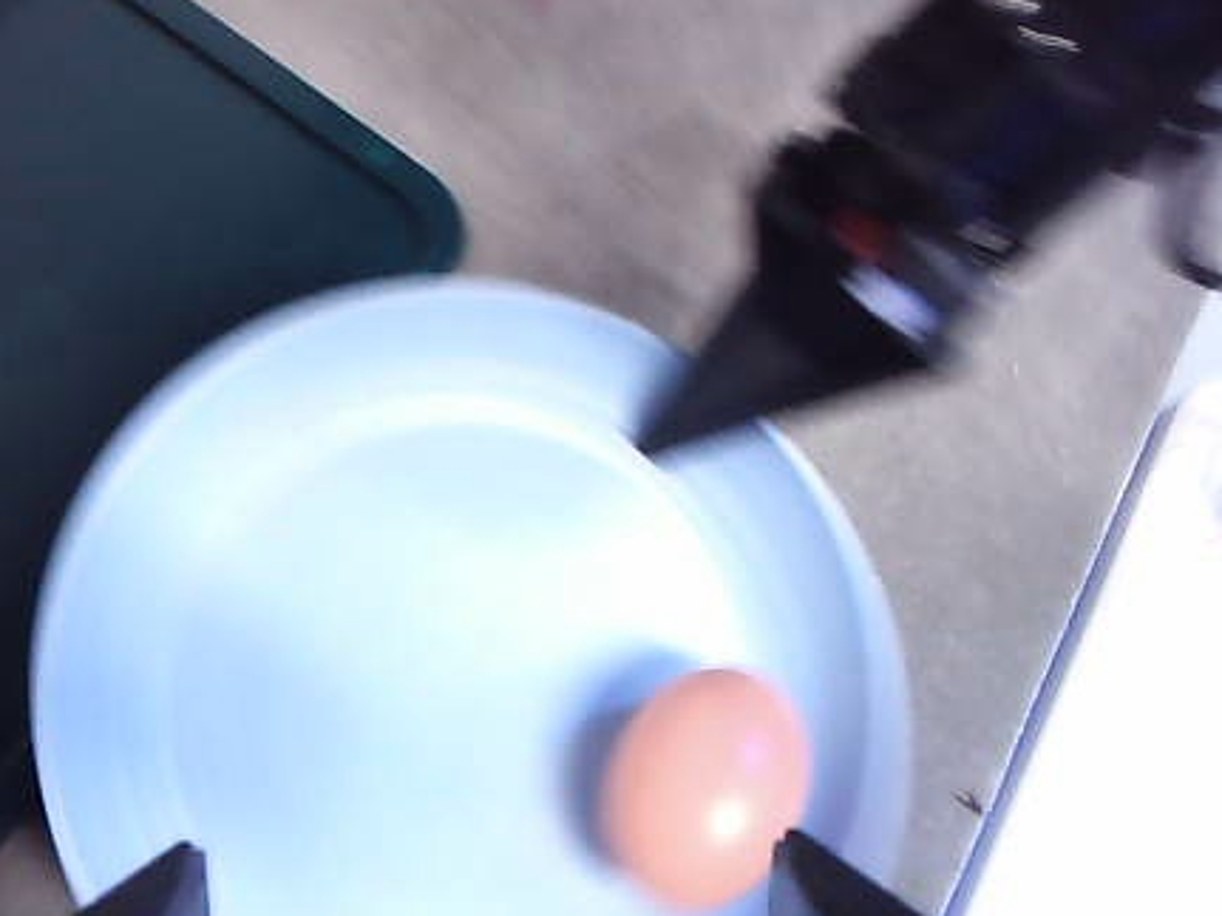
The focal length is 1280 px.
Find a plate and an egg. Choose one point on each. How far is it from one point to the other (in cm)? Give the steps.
Plate: at (375, 577), depth ≈ 32.7 cm
Egg: at (710, 767), depth ≈ 28.4 cm
Offset across the image ≈ 8.9 cm
Depth offset = 32.7 − 28.4 = 4.3 cm
Distance = √(offset across the image² + depth offset²) = √(8.9² + 4.3²) = 9.9 cm
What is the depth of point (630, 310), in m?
0.411
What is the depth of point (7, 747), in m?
0.320
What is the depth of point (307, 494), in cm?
33.0
